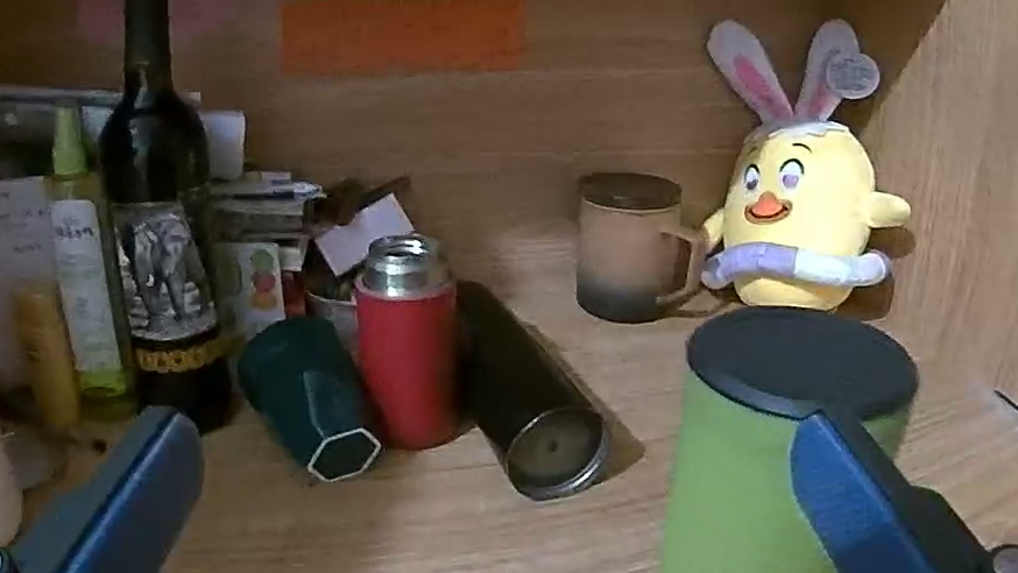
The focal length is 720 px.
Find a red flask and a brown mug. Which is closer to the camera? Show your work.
Red flask: at (407, 344), depth ≈ 41.2 cm
Brown mug: at (634, 245), depth ≈ 59.0 cm
Comparison: 41.2 < 59.0
Closer to the camera: red flask
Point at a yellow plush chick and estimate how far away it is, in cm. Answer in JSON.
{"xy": [808, 204], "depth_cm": 56.7}
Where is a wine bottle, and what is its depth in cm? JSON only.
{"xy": [162, 204], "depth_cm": 38.4}
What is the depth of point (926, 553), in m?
0.067
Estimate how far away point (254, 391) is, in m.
0.415
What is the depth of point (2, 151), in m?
0.409
